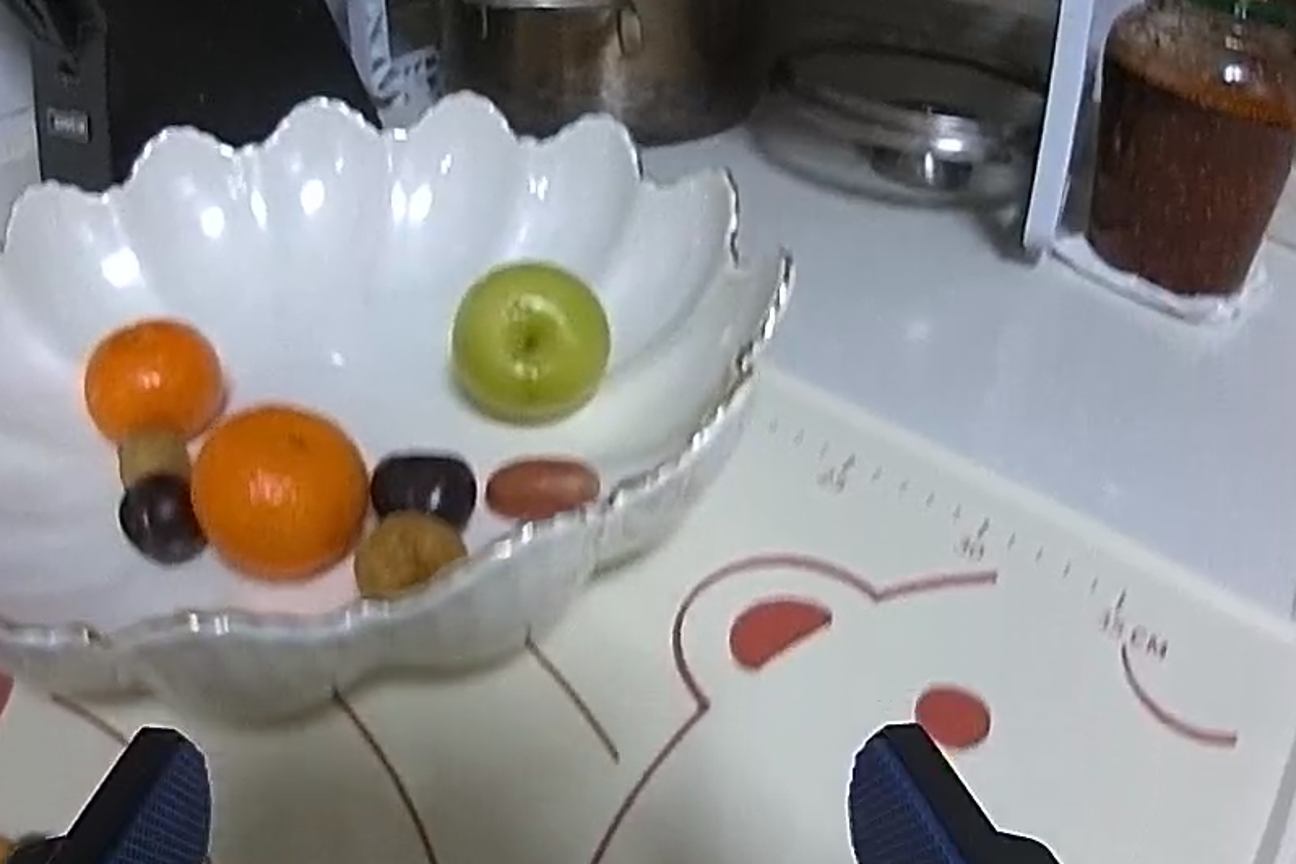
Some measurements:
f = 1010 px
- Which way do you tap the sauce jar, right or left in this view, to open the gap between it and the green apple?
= right
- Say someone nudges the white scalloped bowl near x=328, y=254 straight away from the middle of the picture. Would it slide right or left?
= left
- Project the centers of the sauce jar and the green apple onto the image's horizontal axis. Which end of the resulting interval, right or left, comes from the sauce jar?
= right
